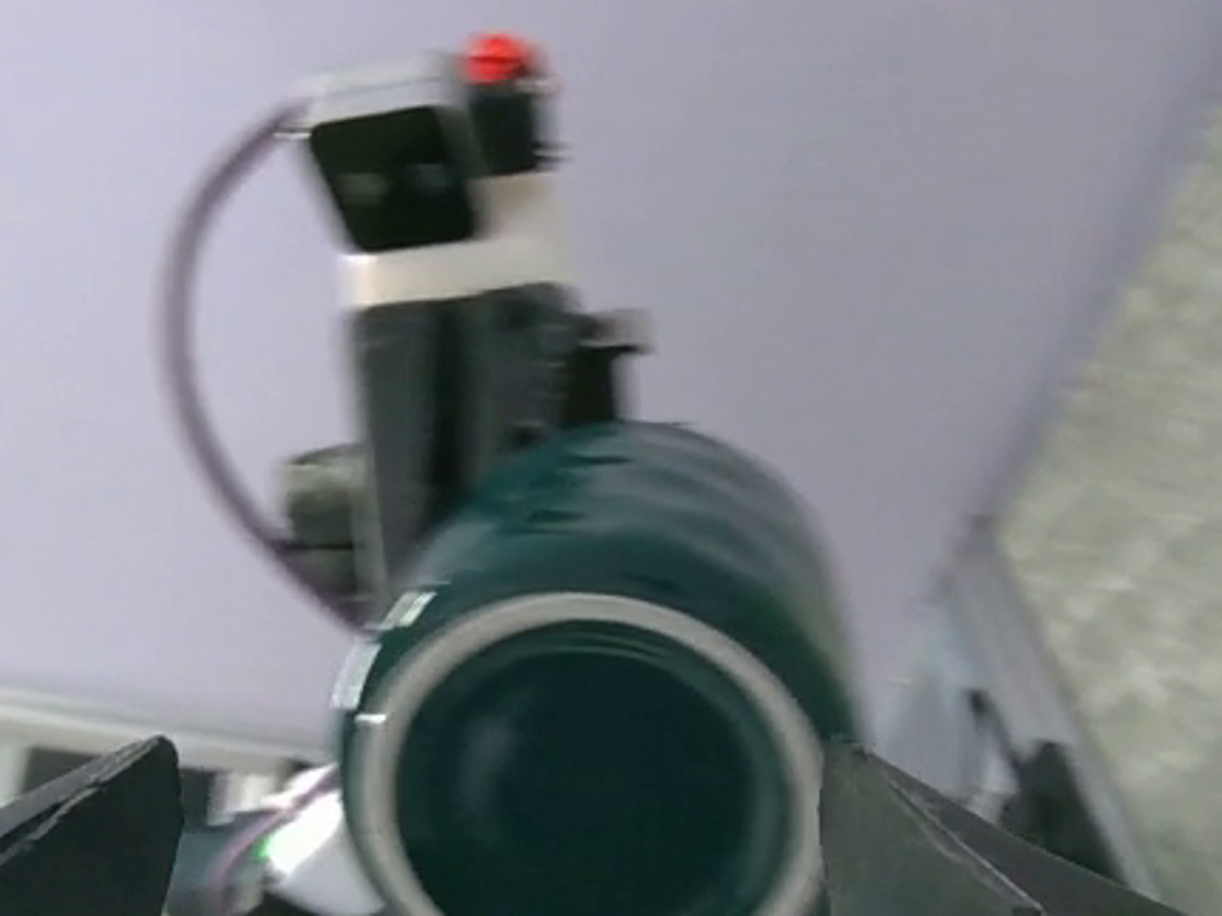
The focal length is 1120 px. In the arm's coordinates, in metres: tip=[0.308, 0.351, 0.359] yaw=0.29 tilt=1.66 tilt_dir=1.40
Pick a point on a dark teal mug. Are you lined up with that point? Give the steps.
Dark teal mug: at (591, 707)
Where the gripper would land if it went straight down: (787, 814)
Error right in the image: about 0.005 m (measured parallel to the ground, though from here the point appears left of the landing spot)
Error up in the image: about 0.012 m
Image right, in the arm's axes = (cos(yaw), sin(yaw)) = (cos(0.29), sin(0.29)) = (0.958, 0.286)
Image up, in the arm's axes = (-sin(yaw), cos(yaw)) = (-0.286, 0.958)
Move = error right * image right + error up * image up = 0.005 * (0.958, 0.286) + 0.012 * (-0.286, 0.958) = (0.001, 0.013) m
Goal = tip + move = (0.308, 0.351) + (0.001, 0.013) = (0.309, 0.364) m
Length of the move = sqrt(0.001^2 + 0.013^2) = 0.013 m
Lined up (within 0.02 m)? 0.013 < 0.02, so yes
